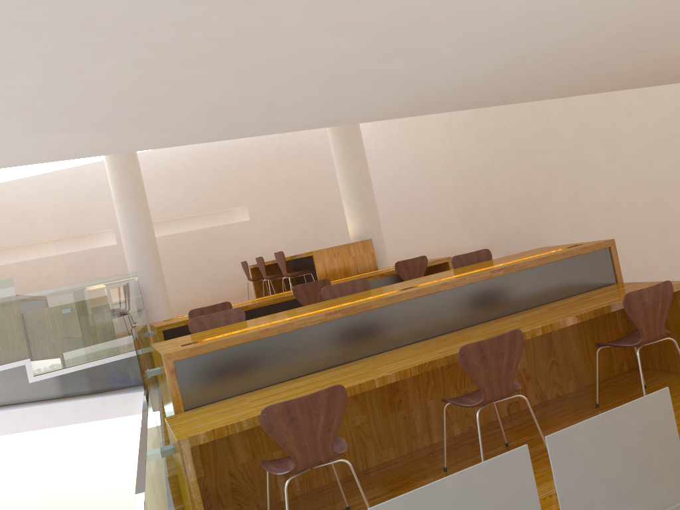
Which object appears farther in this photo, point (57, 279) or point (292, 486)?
point (57, 279)

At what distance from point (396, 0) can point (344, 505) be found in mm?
2702

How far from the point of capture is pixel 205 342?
10.4 ft

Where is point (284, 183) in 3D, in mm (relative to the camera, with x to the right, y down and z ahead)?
(-987, -1271, 10486)

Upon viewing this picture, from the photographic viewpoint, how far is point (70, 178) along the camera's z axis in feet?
30.1

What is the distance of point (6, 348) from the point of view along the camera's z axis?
17.8 feet

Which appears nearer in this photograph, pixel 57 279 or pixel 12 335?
pixel 12 335

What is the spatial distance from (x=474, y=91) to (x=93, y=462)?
30.8ft

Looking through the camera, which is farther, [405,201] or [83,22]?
[405,201]

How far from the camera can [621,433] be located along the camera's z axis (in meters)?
1.62

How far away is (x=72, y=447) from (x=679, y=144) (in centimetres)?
888

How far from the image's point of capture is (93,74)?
2.53 feet

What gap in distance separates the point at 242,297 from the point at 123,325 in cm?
422

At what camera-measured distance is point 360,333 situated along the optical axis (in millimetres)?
3442

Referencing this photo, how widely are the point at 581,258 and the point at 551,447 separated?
2858 millimetres

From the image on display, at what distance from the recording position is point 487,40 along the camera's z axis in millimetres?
990

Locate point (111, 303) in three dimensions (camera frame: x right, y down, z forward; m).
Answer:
(-2.26, 0.48, 5.85)

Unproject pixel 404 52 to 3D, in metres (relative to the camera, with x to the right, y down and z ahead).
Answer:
(0.11, -0.33, 0.96)

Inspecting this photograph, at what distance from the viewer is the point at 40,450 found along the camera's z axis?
8.87 meters

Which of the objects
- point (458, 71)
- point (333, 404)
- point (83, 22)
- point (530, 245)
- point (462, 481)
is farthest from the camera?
point (530, 245)

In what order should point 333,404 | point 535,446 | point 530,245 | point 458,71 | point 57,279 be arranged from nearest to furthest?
point 458,71 → point 333,404 → point 535,446 → point 530,245 → point 57,279

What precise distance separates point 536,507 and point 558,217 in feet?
18.3

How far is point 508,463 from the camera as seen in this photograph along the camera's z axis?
1474 millimetres
